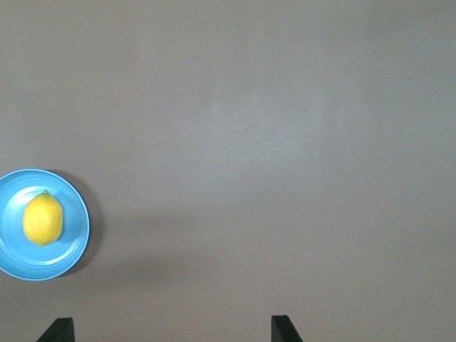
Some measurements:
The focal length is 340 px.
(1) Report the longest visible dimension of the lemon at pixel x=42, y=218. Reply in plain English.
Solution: The true length of the lemon at pixel x=42, y=218, not its pixel size, is 8.9 centimeters.
